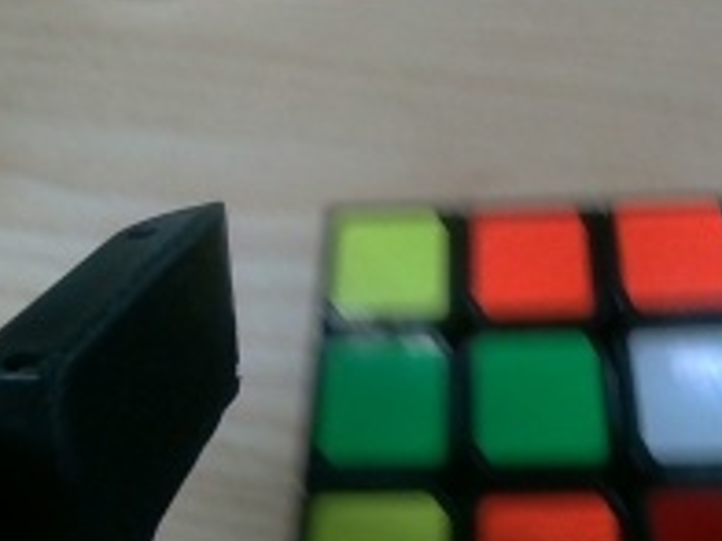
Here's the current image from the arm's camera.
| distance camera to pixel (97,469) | 7.3 cm |
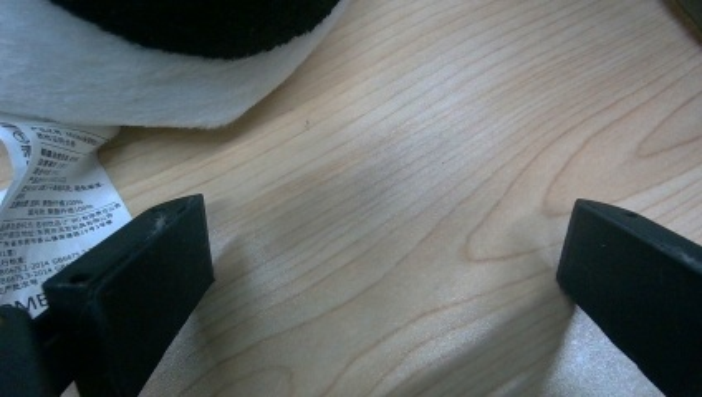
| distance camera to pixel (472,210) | 10.4 cm |
